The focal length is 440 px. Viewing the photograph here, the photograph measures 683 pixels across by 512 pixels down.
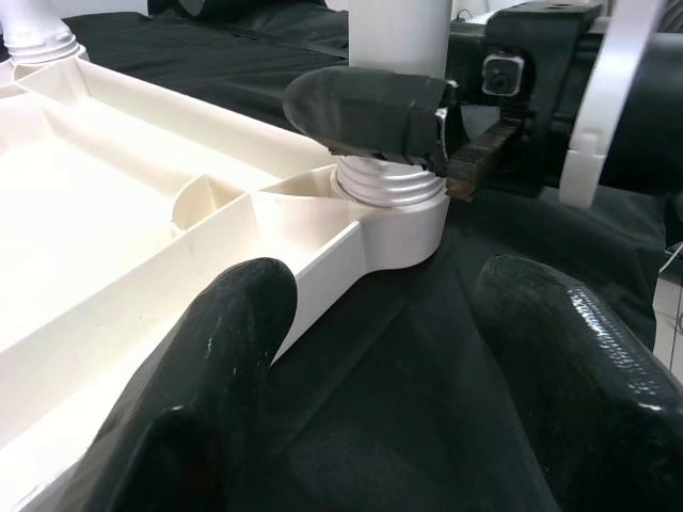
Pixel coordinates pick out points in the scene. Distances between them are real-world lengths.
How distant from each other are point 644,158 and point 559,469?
0.283ft

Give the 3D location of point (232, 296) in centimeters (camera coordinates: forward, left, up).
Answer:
(7.5, 1.9, -0.7)

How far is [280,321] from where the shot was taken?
0.090 m

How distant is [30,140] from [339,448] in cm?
27.6

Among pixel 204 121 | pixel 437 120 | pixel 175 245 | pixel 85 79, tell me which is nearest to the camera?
pixel 437 120

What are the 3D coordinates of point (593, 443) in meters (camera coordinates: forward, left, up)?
(0.060, -0.035, -0.026)

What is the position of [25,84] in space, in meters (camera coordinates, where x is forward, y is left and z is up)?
(0.270, 0.196, 0.105)

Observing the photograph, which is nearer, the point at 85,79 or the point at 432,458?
the point at 432,458

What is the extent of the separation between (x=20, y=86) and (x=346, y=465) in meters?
0.294

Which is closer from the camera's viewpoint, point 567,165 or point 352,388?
point 567,165

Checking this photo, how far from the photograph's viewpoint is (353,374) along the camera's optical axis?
0.158 metres

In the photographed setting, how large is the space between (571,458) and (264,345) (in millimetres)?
52

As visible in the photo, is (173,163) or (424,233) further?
(173,163)

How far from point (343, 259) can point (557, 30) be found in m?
0.098

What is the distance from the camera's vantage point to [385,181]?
0.159 meters

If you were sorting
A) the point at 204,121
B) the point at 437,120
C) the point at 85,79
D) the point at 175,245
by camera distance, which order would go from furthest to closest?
1. the point at 85,79
2. the point at 204,121
3. the point at 175,245
4. the point at 437,120

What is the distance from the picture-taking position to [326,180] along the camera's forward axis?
0.188 meters

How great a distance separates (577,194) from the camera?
122mm

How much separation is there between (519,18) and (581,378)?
0.097 meters

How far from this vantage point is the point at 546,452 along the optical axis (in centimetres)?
7.0

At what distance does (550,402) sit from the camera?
0.069 metres

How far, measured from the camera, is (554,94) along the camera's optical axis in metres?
0.115

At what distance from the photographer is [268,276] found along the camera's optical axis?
8.8 cm
